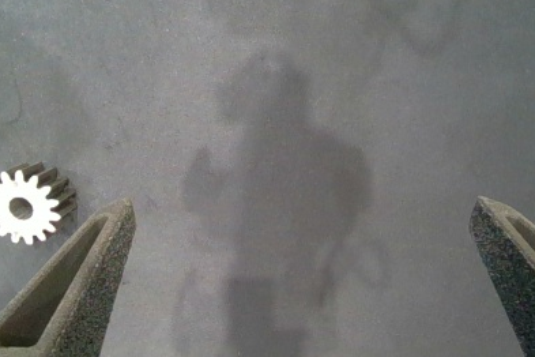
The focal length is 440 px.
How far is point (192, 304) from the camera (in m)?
0.344
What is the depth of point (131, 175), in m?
0.309
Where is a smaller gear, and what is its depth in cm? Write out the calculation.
Location: (30, 196)
Edge pixels: (3, 173), (55, 231)
Span in pixels = sqrt((55 - 3)^2 + (231 - 173)^2) = 78 px
Actual span ≈ 4.8 cm
Distance from the camera = focal length * actual span / span in pixels = 440 * 4.8 / 78 = 27.1 cm
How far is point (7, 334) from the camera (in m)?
0.081
